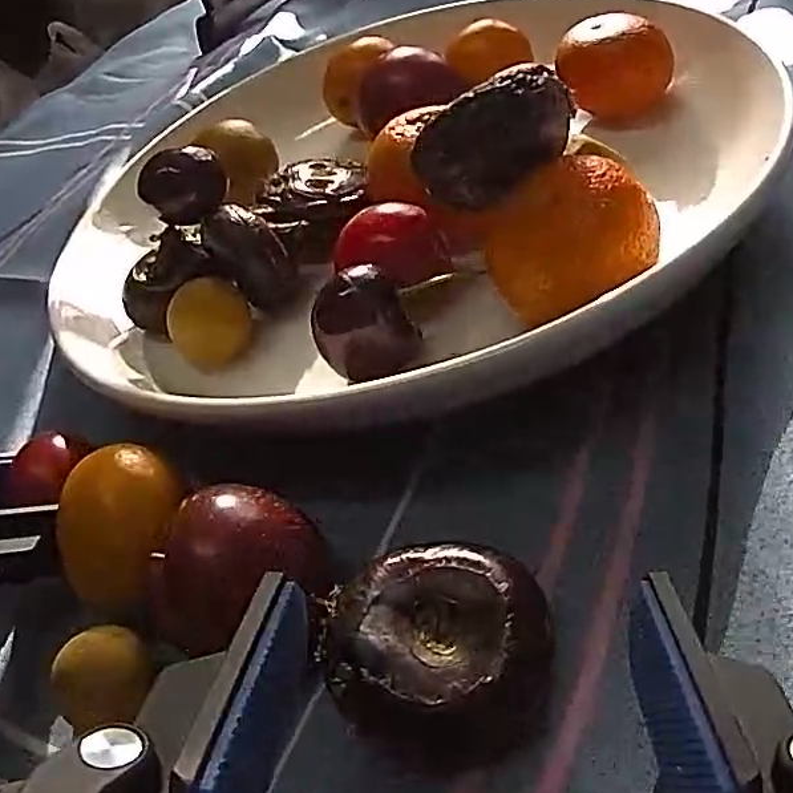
Query: If each half of the frame held a separate inventory, which half's inventory, left or right, would contain the white oval plate @ (712, 150)?
A) right
B) left
Result: A) right
Query: If this picture were projected onto a translucent screen, which side would the white oval plate @ (712, 150) be on for someone watching from behind it: left or right?
A) right
B) left
Result: B) left
